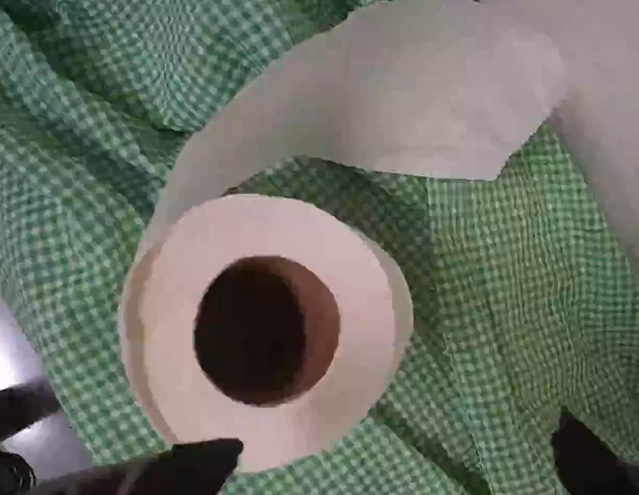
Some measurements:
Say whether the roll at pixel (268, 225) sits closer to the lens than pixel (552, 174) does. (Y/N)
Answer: Y
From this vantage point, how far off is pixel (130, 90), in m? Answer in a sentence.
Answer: Seen from the camera, pixel (130, 90) lies at a depth of 0.280 meters.
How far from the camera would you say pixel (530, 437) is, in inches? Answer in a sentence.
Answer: From the viewpoint of this photo, pixel (530, 437) is 10.7 inches away.
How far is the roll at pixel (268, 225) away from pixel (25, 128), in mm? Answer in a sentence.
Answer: The straight-line distance between the roll at pixel (268, 225) and pixel (25, 128) is 149 millimeters.
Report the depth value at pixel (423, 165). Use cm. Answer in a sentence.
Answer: The camera is separated from pixel (423, 165) by 26.4 centimeters.
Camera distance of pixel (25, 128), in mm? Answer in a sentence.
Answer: The depth of pixel (25, 128) is 239 millimeters.
